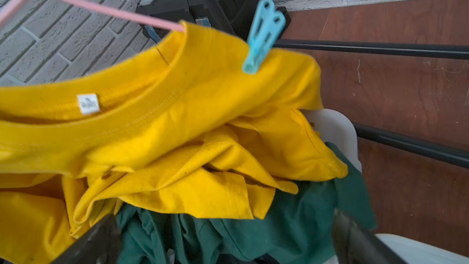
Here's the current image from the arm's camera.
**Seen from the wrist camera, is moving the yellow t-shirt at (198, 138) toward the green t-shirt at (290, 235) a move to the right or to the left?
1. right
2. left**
1

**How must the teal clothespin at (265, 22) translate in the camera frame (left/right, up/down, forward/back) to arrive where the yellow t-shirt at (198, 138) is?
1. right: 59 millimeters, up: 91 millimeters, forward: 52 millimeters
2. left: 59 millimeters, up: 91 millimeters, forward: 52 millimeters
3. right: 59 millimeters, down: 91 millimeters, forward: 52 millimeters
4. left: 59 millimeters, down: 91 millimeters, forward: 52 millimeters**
4

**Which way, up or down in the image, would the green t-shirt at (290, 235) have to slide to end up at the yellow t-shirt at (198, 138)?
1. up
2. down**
1

